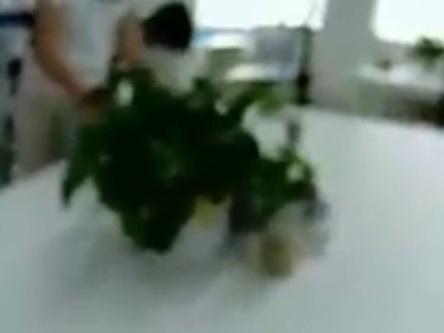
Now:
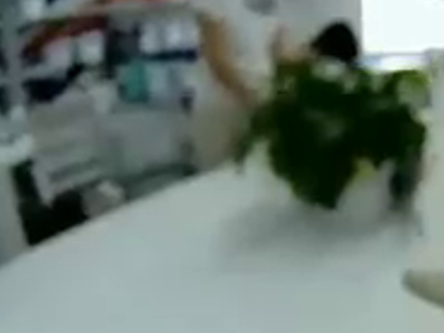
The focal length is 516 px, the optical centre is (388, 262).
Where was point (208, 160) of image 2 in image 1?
[29, 153]
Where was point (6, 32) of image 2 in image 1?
out of view
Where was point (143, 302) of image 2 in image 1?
out of view
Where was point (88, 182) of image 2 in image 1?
out of view
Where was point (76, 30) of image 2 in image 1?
out of view
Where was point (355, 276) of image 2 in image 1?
out of view
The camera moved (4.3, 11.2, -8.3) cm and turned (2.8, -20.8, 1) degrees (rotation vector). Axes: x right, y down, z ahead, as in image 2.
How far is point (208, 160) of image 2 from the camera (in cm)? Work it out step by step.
Match in image 1: (29, 153)
Lens distortion: too large to triangulate
Depth: about 165.2 cm
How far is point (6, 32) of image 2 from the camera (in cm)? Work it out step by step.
Match in image 1: out of view, so can't triangulate
Depth: about 346.7 cm
